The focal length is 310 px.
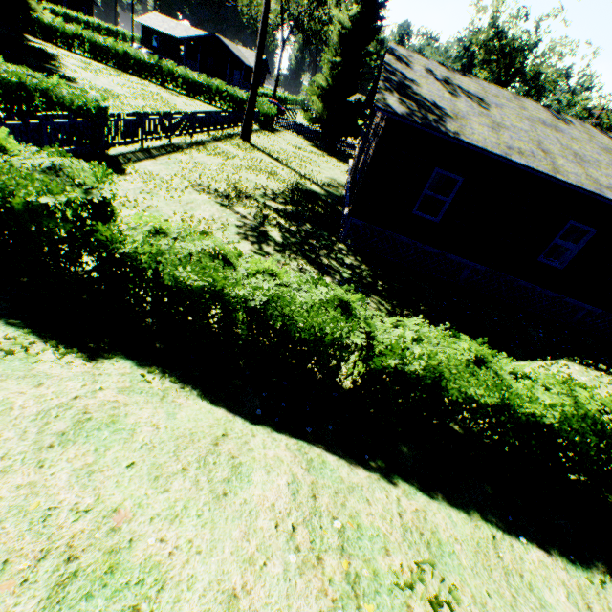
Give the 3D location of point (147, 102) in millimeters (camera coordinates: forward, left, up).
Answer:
(22094, 11427, 14672)

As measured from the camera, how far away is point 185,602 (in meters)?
2.04

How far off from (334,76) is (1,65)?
83.7 feet

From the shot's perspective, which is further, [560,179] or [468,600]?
[560,179]

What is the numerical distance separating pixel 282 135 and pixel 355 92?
25.9 ft

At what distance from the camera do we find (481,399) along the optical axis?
4.38 m

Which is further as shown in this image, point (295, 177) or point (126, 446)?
point (295, 177)

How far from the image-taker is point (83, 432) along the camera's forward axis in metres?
2.96

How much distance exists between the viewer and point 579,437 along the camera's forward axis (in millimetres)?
4438

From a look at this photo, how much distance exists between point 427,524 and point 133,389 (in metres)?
4.10

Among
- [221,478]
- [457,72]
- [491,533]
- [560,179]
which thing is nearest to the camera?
[221,478]

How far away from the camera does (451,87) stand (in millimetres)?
11078

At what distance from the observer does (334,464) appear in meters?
4.27

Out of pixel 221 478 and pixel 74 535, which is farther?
pixel 221 478

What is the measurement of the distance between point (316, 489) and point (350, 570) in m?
0.93

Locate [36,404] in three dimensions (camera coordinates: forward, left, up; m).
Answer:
(3.06, 2.69, -0.99)

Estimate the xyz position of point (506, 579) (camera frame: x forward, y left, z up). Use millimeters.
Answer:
(3812, -2496, -3413)

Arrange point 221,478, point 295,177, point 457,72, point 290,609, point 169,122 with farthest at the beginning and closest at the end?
point 295,177 > point 169,122 > point 457,72 > point 221,478 > point 290,609

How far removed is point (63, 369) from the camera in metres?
3.78

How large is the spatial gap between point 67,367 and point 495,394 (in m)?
5.86

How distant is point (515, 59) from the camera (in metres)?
40.1

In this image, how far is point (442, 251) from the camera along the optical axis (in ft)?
37.9

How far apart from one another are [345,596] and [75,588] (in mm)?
1884
